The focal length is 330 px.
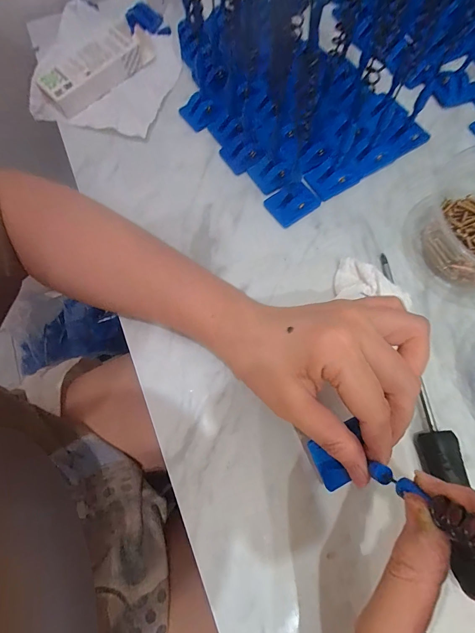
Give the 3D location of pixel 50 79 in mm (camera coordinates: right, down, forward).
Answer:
(-195, -246, 341)

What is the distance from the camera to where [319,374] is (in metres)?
0.18

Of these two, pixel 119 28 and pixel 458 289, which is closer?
pixel 458 289

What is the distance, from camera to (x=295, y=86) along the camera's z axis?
13.05 inches

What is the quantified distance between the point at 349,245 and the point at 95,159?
27.0cm

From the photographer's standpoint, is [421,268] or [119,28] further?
[119,28]

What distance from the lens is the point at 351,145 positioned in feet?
1.03

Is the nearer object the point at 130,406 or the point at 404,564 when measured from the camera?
the point at 404,564

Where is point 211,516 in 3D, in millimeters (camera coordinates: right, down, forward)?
(-18, 142, 232)

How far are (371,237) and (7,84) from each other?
1.974ft

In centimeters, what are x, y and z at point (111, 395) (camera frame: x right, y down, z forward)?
(-13.9, 8.8, 36.4)

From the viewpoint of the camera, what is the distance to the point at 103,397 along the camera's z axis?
0.37 metres

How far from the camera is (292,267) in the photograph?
11.55 inches

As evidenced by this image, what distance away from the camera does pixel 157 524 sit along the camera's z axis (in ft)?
1.19

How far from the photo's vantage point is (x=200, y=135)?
1.112 ft

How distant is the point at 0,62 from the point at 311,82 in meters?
0.47

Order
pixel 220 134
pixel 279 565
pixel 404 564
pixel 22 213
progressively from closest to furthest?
1. pixel 404 564
2. pixel 279 565
3. pixel 22 213
4. pixel 220 134

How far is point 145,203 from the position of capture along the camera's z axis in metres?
0.32

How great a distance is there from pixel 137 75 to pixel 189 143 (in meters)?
0.11

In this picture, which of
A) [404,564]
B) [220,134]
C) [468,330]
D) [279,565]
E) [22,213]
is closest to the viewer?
[404,564]

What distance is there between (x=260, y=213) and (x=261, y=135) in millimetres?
84

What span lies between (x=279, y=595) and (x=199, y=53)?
1.609ft

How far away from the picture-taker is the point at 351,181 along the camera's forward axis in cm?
31.3
